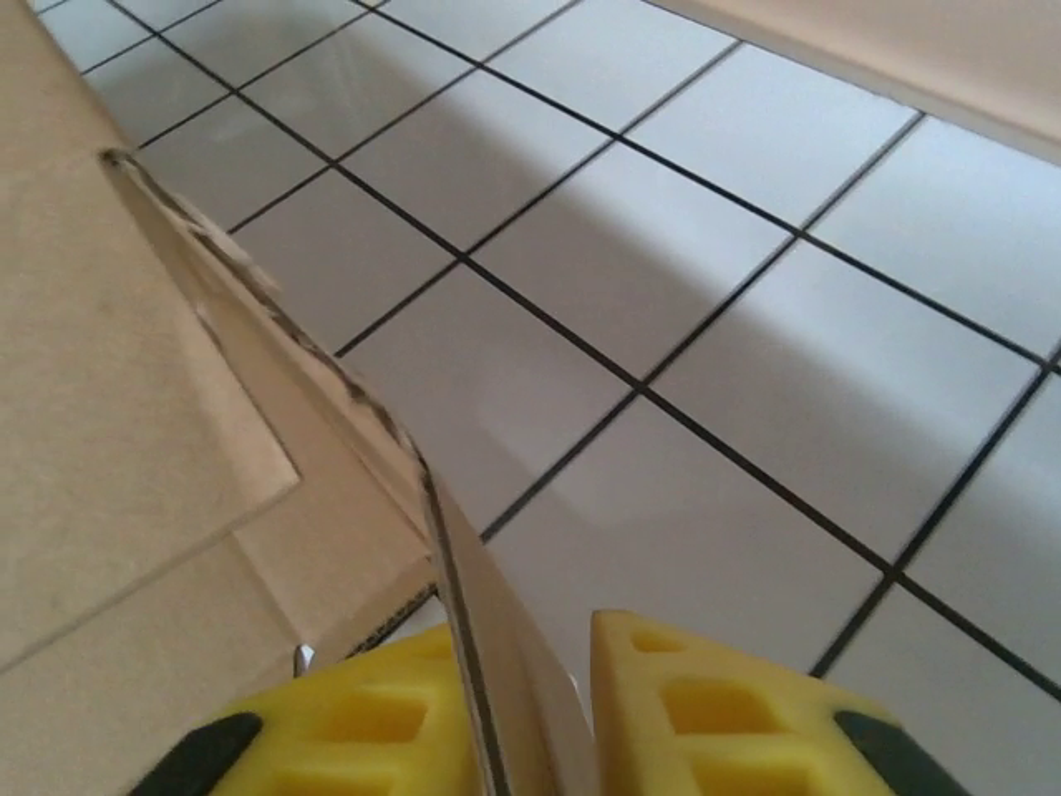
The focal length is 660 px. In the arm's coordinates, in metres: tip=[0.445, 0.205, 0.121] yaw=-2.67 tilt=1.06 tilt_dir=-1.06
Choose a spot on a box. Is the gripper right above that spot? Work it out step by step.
Box: at (211, 513)
Going straight down, the gripper lands at: (571, 742)
Error right in the image ≈ -0.034 m
Error up in the image ≈ 0.006 m
Image right, in the arm's axes = (cos(yaw), sin(yaw)) = (cos(-2.67), sin(-2.67)) = (-0.891, -0.454)
Image up, in the arm's axes = (-sin(yaw), cos(yaw)) = (0.454, -0.891)
Move = error right × image right + error up × image up = -0.034 × (-0.891, -0.454) + 0.006 × (0.454, -0.891) = (0.033, 0.010) m
Goal = tip + move = (0.445, 0.205) + (0.033, 0.010) = (0.478, 0.215) m
Distance to move = √(0.033² + 0.010²) = 0.034 m
Lined up (within 0.02 m)? 0.034 ≥ 0.02, so no
